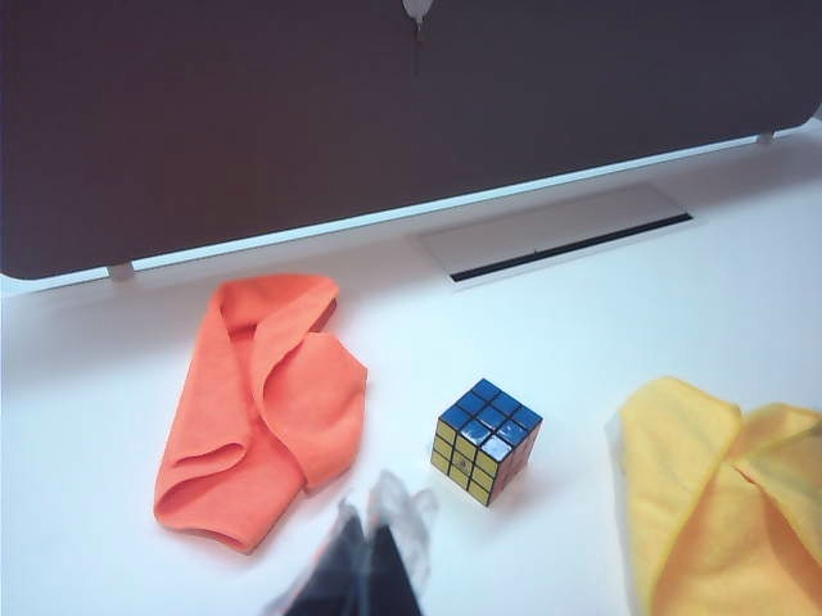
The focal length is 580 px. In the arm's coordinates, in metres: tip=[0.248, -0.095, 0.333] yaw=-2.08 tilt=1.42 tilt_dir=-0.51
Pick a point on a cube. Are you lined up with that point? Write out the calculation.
Cube: pixel (488, 438)
Where the gripper would land if it went straight down: below the image
Offset right in the image ~ 0.062 m
Offset up in the image ~ 0.225 m
Image right, in the arm's axes = (cos(yaw), sin(yaw)) = (cos(-2.08), sin(-2.08)) = (-0.487, -0.873)
Image up, in the arm's axes = (-sin(yaw), cos(yaw)) = (0.873, -0.487)
Move = offset right * image right + offset up * image up = 0.062 * (-0.487, -0.873) + 0.225 * (0.873, -0.487) = (0.166, -0.164) m
New position = tip + move = (0.248, -0.095) + (0.166, -0.164) = (0.414, -0.259) m
Distance to move = sqrt(0.166**2 + (-0.164)**2) = 0.233 m
Lined up (within 0.02 m)? 0.233 >= 0.02, so no
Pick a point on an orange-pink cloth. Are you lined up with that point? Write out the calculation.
Orange-pink cloth: pixel (262, 399)
Where the gripper would land if it went straight down: below the image
Offset right in the image ~ -0.108 m
Offset up in the image ~ 0.257 m
Image right, in the arm's axes = (cos(yaw), sin(yaw)) = (cos(-2.08), sin(-2.08)) = (-0.487, -0.873)
Image up, in the arm's axes = (-sin(yaw), cos(yaw)) = (0.873, -0.487)
Move = offset right * image right + offset up * image up = -0.108 * (-0.487, -0.873) + 0.257 * (0.873, -0.487) = (0.277, -0.031) m
New position = tip + move = (0.248, -0.095) + (0.277, -0.031) = (0.525, -0.126) m
Distance to move = sqrt(0.277**2 + (-0.031)**2) = 0.279 m
Lined up (within 0.02 m)? 0.279 >= 0.02, so no
